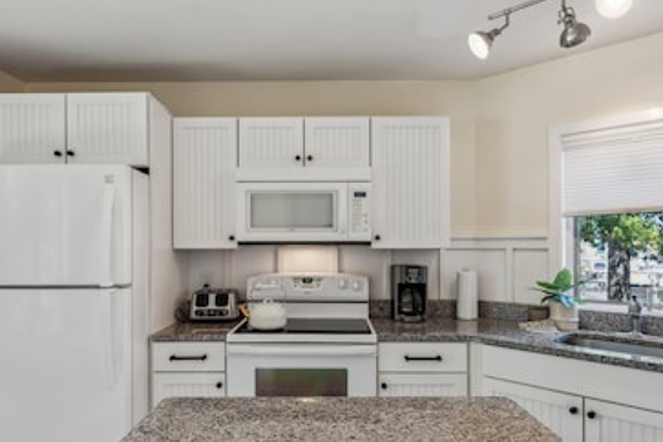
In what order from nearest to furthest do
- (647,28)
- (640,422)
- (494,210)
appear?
(640,422)
(647,28)
(494,210)

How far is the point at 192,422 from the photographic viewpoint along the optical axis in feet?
4.11

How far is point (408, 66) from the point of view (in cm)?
307

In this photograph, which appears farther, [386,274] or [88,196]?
[386,274]

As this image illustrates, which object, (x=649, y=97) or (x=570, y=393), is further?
(x=649, y=97)

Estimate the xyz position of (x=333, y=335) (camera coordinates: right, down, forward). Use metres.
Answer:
(0.01, 0.59, 2.53)

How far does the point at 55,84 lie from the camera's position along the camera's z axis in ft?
10.8

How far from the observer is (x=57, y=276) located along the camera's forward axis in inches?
88.3

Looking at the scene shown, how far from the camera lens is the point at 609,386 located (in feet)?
6.71

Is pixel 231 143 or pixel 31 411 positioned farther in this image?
pixel 231 143

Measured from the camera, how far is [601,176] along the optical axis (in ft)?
9.03

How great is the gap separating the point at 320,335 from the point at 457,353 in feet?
2.34

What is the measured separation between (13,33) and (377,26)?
6.03 ft

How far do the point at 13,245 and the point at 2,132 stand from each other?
2.46ft

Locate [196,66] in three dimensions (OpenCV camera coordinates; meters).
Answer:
(-0.82, -0.92, 3.04)

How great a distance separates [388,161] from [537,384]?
1.46m

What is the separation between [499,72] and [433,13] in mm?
963

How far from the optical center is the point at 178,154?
2980 mm

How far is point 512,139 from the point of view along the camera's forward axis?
3117mm

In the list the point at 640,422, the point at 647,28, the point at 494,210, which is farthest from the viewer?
the point at 494,210

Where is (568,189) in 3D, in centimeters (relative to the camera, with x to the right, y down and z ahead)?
(135, -17, 288)

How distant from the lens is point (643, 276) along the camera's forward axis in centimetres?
262

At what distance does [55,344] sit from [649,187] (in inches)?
118
